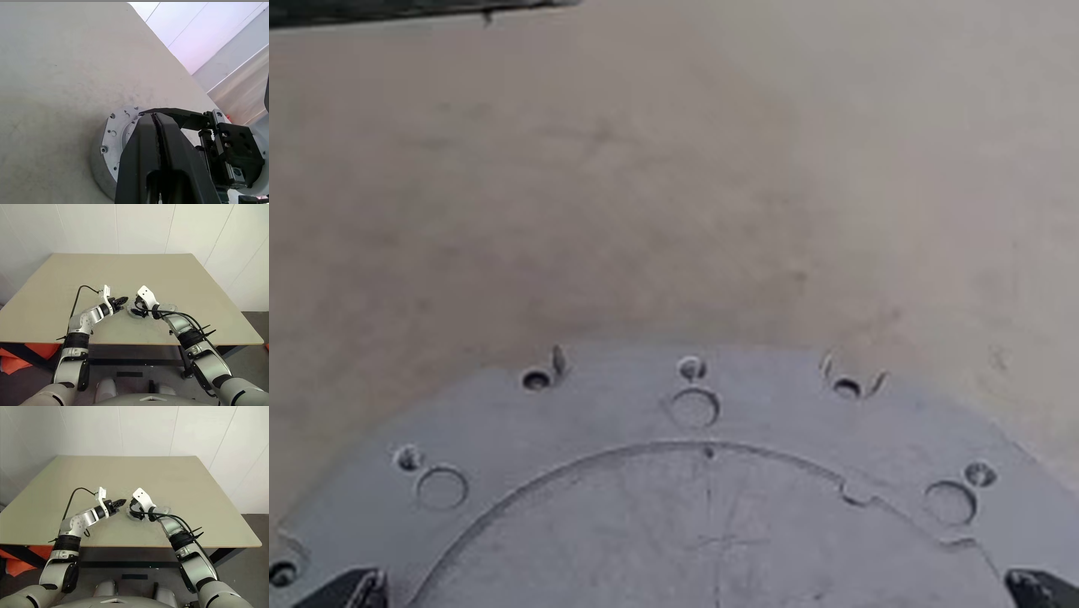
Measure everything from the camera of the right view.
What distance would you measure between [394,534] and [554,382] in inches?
0.87

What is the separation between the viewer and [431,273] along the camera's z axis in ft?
0.538

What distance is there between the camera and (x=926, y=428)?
0.386 ft

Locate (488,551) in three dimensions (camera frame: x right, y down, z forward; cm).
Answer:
(-1.6, 2.2, 10.2)

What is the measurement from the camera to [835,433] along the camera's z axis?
11.5 centimetres

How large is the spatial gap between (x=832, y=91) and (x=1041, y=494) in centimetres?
10.2

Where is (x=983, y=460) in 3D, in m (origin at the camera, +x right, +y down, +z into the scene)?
(0.029, 0.015, 0.116)

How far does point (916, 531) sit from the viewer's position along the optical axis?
10.7cm

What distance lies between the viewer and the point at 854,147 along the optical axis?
19.5 centimetres

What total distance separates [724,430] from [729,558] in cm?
1.4

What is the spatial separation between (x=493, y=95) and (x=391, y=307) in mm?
44

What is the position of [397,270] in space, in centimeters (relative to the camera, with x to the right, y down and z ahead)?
(-3.8, -0.5, 16.3)

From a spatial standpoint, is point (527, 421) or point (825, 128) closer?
point (527, 421)

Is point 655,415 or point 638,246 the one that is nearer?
point 655,415

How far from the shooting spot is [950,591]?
103 millimetres

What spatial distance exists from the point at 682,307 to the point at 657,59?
0.169 ft

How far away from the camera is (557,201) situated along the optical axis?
17.6cm

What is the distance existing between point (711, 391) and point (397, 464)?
3.1cm

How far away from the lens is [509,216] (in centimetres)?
17.3

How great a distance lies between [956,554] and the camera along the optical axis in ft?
0.346
